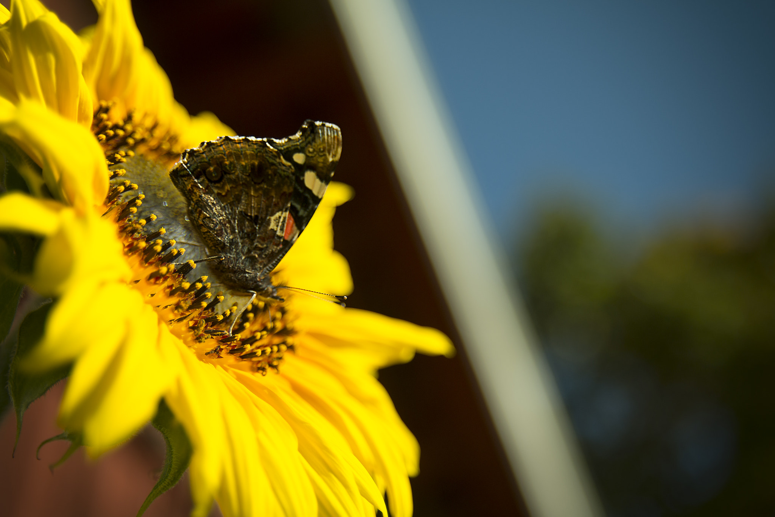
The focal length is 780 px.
**Any idea how wide the yellow petal at (117, 385) is? Reply in plain English.**
The breadth of the yellow petal at (117, 385) is about 1.3 cm.

**What's the distance from my viewpoint to the yellow petal at (117, 385)? Reply in plain English.**
The yellow petal at (117, 385) appears at a camera distance of 10.9 cm.

**Depth of the green leaf at (26, 380) from the viewer? Reply in plain English.**
Relative to the camera, the green leaf at (26, 380) sits at a depth of 12.2 cm.

